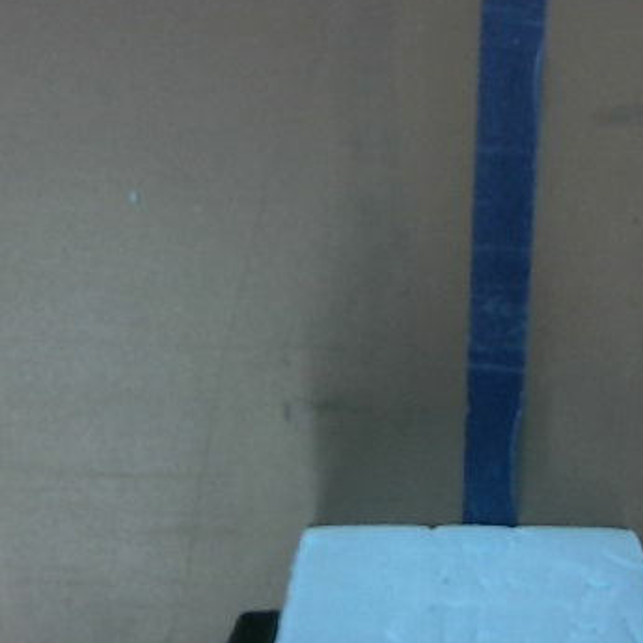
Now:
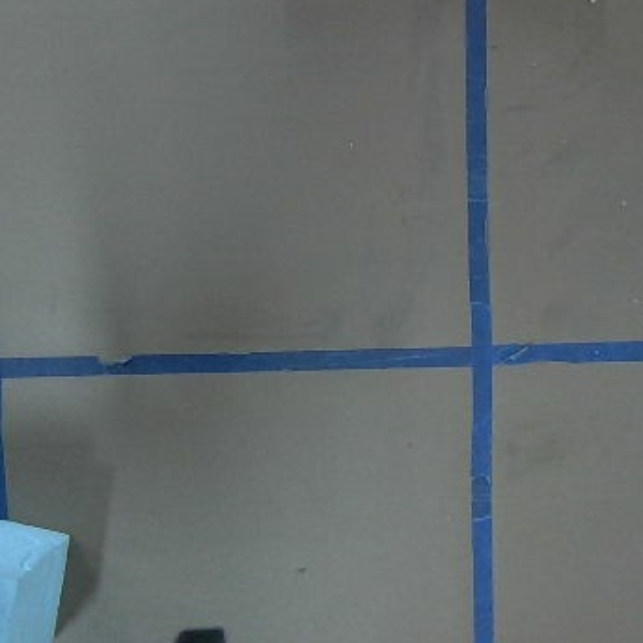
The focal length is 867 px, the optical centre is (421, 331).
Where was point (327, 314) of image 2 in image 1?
[92, 618]
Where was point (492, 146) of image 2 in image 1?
[551, 221]
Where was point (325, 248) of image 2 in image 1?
[78, 467]
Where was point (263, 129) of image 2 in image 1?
out of view
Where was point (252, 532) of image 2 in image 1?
out of view
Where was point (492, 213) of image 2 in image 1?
[536, 402]
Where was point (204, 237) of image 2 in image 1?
out of view
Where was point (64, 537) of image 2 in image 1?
out of view
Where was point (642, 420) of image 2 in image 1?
out of view
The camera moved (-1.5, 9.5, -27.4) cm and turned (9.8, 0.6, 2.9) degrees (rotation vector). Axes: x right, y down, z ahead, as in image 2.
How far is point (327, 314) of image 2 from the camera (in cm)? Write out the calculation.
In image 1: (92, 618)
Lens distortion: small
With the camera's turn undone = (92, 618) rotated by (-9.8, -0.6, -2.9) degrees = (75, 814)
Shift in y = 814 - 314 = 500 px
Pixels from centre = 814 - 331 = 483 px
Depth = (focal length * move down - pixels from centre * move ahead) / shift = (867 * 9.5 - 483 * (-27.4)) / 500 = (8236.5 - (-13234.2)) / 500 = 21470.7 / 500 = 42.9 cm
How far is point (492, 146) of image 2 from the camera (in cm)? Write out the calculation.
In image 1: (551, 221)
Lens distortion: small
With the camera's turn undone = (551, 221) rotated by (-9.8, -0.6, -2.9) degrees = (539, 364)
Shift in y = 364 - 146 = 218 px
Pixels from centre = 364 - 331 = 33 px
Depth = (focal length * move down - pixels from centre * move ahead) / shift = (867 * 9.5 - 33 * (-27.4)) / 218 = (8236.5 - (-904.2)) / 218 = 9140.7 / 218 = 41.9 cm
